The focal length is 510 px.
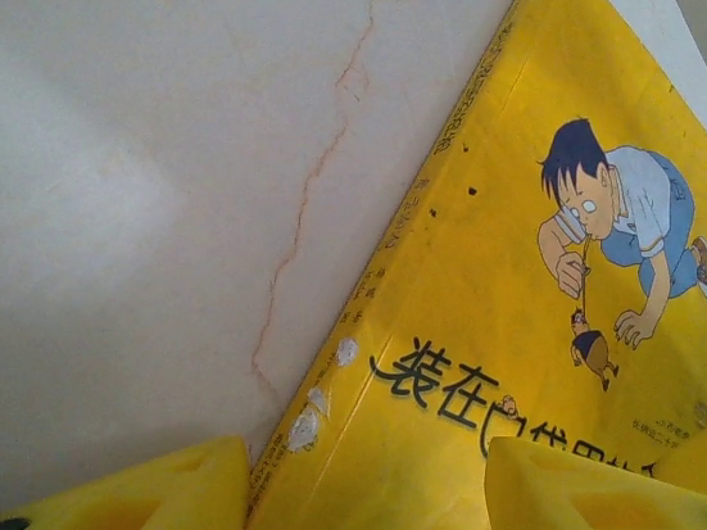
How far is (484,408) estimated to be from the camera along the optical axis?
116mm

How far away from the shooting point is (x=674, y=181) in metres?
0.18

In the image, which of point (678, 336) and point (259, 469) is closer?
point (259, 469)

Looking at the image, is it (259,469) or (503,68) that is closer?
(259,469)

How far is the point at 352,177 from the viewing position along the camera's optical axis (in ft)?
0.40

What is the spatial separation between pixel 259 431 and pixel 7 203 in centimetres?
6.0

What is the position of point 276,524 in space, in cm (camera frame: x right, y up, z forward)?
(-1.4, -4.6, 8.7)

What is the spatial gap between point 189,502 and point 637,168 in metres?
0.17

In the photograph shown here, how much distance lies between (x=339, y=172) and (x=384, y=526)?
0.08 metres

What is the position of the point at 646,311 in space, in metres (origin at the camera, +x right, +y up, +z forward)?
(0.093, -0.015, 0.158)

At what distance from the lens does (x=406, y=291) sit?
0.364 ft

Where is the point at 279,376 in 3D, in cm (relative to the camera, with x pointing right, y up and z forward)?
(-1.5, -2.3, 10.4)

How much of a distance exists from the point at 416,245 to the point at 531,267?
3.8 cm

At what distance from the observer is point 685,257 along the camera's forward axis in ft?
0.58

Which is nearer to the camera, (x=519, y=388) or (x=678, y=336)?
(x=519, y=388)

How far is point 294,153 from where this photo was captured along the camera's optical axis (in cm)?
11.3

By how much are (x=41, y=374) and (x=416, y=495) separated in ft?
0.24

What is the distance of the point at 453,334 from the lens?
0.12 metres

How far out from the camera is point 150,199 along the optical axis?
0.314ft

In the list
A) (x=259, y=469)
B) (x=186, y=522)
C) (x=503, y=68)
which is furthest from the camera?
(x=503, y=68)

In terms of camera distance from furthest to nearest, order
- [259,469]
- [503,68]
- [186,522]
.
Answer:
[503,68] → [259,469] → [186,522]

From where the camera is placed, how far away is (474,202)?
0.13m
